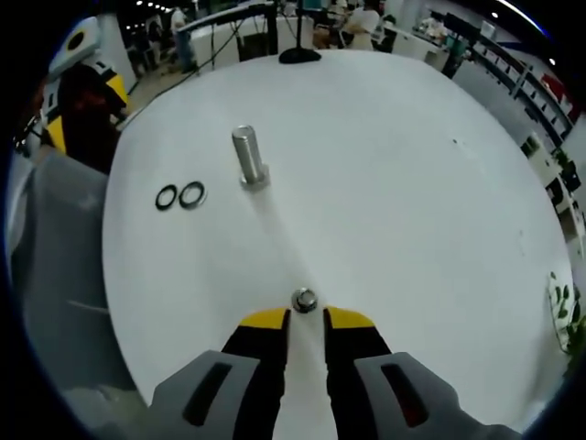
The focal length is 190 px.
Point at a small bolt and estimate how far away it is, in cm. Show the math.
Pixel: (305, 300)
Edge pixels: (293, 306), (315, 294)
Span in the image = sqrt((315 - 293)**2 + (306 - 294)**2) = 25 px
True span ~ 2.0 cm
Depth = focal length * true span / span in the image = 190 * 2.0 / 25 = 15.2 cm
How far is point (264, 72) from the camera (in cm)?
33.0
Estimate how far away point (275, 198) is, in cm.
19.0
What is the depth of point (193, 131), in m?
0.242
